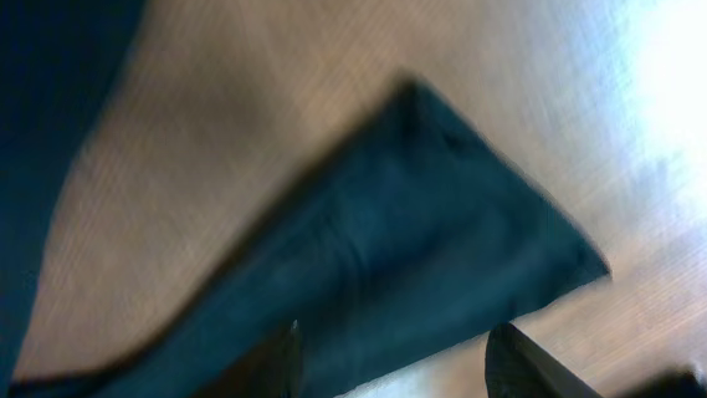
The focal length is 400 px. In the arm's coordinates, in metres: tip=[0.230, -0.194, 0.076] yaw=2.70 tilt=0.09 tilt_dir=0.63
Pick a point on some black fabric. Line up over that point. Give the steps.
Black fabric: pixel (70, 13)
Where the gripper would land: (404, 176)
Error right in the picture: about -0.121 m
Error up in the picture: about 0.062 m
Picture right, in the arm's axes = (cos(yaw), sin(yaw)) = (cos(2.70), sin(2.70)) = (-0.904, 0.427)
Picture up, in the arm's axes = (-sin(yaw), cos(yaw)) = (-0.427, -0.904)
Move = error right * picture right + error up * picture up = -0.121 * (-0.904, 0.427) + 0.062 * (-0.427, -0.904) = (0.083, -0.108) m
New position = tip + move = (0.230, -0.194) + (0.083, -0.108) = (0.313, -0.302) m
Length of the move = sqrt(0.083^2 + (-0.108)^2) = 0.136 m
Lined up before moving (within 0.02 m)? 0.136 >= 0.02, so no
